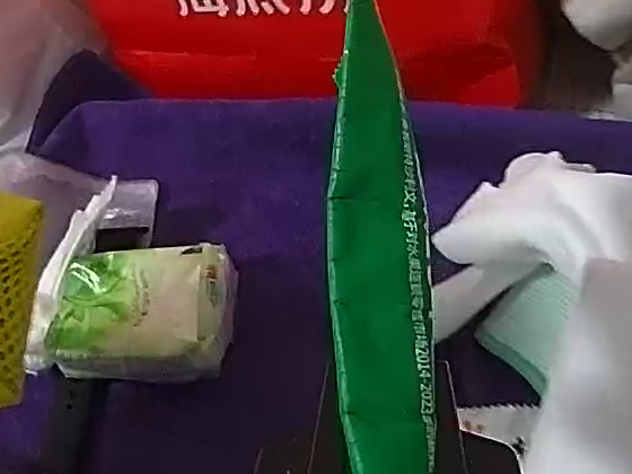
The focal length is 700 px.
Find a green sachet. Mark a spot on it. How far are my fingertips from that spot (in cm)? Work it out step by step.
Where the fingertips would meet: pixel (393, 395), depth ≈ 12.9 cm
Green sachet: pixel (382, 330), depth ≈ 8.2 cm
Ahead = object depth - fingertip depth = 8.2 - 12.9 = -4.7 cm
Right of the fingertips ≈ -0.2 cm
Down from the fingertips ≈ -2.1 cm
Straight-line distance = √(ahead² + right² + down²) = √((-4.7)² + (-0.2)² + (-2.1)²) = 5.2 cm
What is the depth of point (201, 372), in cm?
26.1
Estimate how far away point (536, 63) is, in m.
0.323
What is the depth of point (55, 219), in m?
0.313
